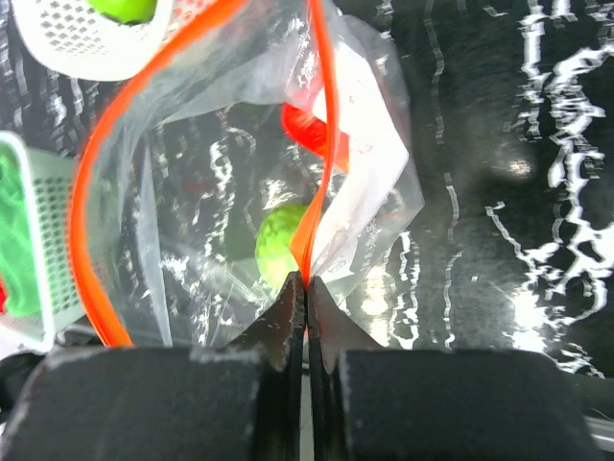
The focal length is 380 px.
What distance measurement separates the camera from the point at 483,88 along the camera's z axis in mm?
262

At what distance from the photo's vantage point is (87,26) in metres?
0.425

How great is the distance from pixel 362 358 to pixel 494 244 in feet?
0.901

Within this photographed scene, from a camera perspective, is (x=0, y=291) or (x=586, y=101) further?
(x=0, y=291)

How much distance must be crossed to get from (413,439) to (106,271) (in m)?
0.595

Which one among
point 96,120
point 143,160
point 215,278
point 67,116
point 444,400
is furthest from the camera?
point 67,116

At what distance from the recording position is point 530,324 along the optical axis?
0.272 meters

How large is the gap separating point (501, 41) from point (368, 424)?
11.53 inches

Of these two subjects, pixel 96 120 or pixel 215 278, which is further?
pixel 96 120

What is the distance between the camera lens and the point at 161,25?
289mm

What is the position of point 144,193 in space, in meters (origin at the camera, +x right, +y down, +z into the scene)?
(-0.209, -0.051, 0.469)

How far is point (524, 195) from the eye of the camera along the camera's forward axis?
0.260 meters

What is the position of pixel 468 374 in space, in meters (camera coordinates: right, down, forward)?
(0.014, 0.012, 0.033)

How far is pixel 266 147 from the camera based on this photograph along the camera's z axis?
36.4 cm

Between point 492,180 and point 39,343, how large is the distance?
0.530 meters

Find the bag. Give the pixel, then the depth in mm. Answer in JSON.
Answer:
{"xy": [193, 192], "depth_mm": 424}

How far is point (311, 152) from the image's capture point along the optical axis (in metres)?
0.339

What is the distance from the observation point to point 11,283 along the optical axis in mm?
473
